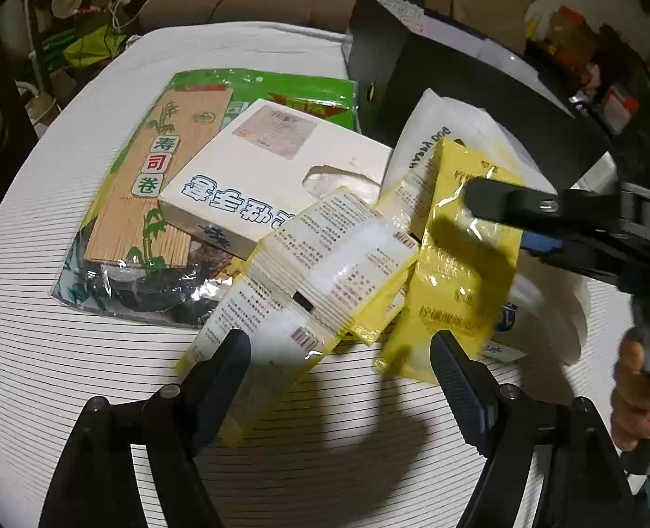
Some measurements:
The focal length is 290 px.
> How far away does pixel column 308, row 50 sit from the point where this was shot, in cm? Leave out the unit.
33.9
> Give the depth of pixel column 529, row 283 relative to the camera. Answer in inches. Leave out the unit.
6.3
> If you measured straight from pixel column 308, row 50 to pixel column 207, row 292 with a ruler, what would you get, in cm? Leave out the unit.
38.3
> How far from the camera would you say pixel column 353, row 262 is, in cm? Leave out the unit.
13.1
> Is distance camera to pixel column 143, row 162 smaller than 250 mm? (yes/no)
yes
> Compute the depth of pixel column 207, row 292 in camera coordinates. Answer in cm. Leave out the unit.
15.4
